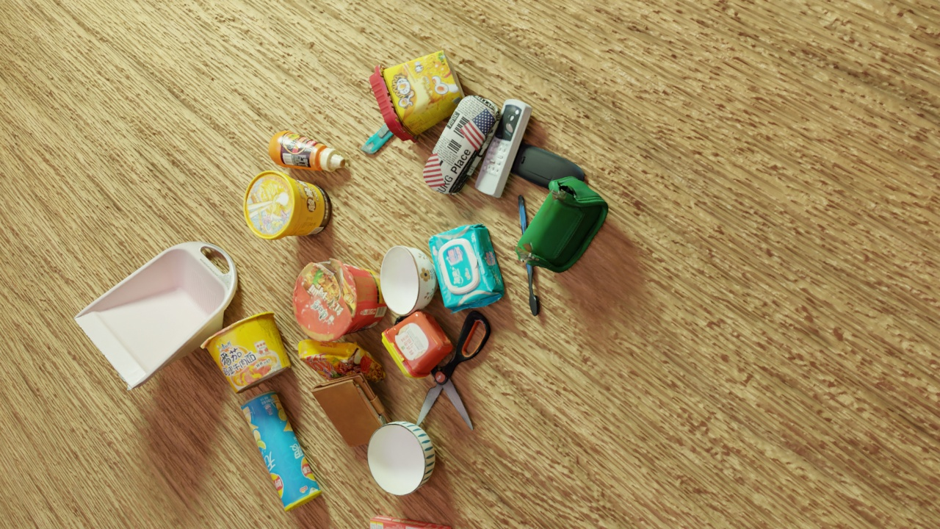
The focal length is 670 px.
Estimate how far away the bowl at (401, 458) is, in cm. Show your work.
Endpoints: (401, 421), (401, 495)
Physical span ≈ 12.2 cm
Span in pixels = 495 − 421 = 74 px
Distance = focal length × physical span / span in pixels = 670 × 12.2 / 74 = 110.5 cm
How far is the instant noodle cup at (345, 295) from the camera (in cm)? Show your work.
Endpoints: (292, 305), (386, 305)
Physical span ≈ 15.9 cm
Span in pixels = 386 − 292 = 94 px
Distance = focal length × physical span / span in pixels = 670 × 15.9 / 94 = 113.3 cm
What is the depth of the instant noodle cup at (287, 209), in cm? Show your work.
Endpoints: (242, 204), (331, 205)
Physical span ≈ 15.8 cm
Span in pixels = √((331 − 242)² + (205 − 204)²) = 89 px
Distance = focal length × physical span / span in pixels = 670 × 15.8 / 89 = 118.9 cm
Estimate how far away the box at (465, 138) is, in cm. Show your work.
Endpoints: (486, 98), (436, 191)
Physical span ≈ 16.4 cm
Span in pixels = √((486 − 436)² + (191 − 98)²) = 106 px
Distance = focal length × physical span / span in pixels = 670 × 16.4 / 106 = 103.7 cm
